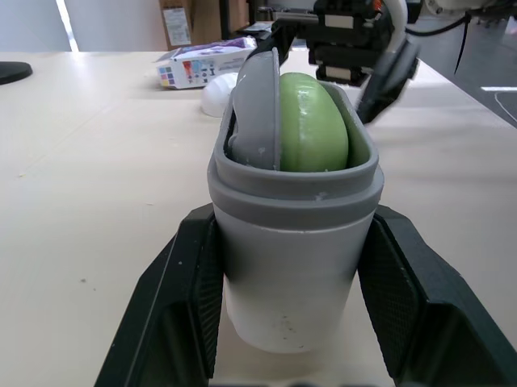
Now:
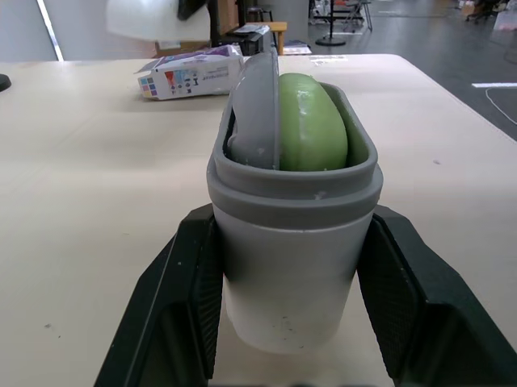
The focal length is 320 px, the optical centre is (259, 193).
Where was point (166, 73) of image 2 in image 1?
[184, 63]
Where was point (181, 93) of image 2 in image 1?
[198, 83]
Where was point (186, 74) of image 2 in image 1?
[203, 64]
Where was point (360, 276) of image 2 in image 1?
on the gripper
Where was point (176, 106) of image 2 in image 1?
[193, 95]
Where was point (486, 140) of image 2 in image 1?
[496, 134]
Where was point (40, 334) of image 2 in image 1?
[75, 290]
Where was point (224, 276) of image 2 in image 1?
on the gripper
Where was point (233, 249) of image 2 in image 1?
on the gripper
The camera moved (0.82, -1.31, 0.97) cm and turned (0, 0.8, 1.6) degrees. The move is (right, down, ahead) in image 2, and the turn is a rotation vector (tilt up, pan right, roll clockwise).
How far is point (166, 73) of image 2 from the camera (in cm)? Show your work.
Same point in image 1: (184, 63)
Lens distortion: small
With the camera's turn undone = (184, 63) rotated by (0, -0.8, -1.6) degrees = (176, 65)
Shift in x = 176 - 166 = 10 px
Pixels from centre = 176 - 259 = -83 px
Depth = (focal length * move right - pixels from centre * move ahead) / shift = (320 * 0.82 - (-83) * 0.97) / 10 = (262.4 - (-80.51)) / 10 = 342.91 / 10 = 34.3 cm
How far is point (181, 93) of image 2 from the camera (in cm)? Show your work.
Same point in image 1: (198, 83)
Lens distortion: small
With the camera's turn undone = (198, 83) rotated by (0, -0.8, -1.6) degrees = (190, 85)
Shift in x = 190 - 181 = 9 px, too small to triangulate
Depth by eye ~ 36.1 cm
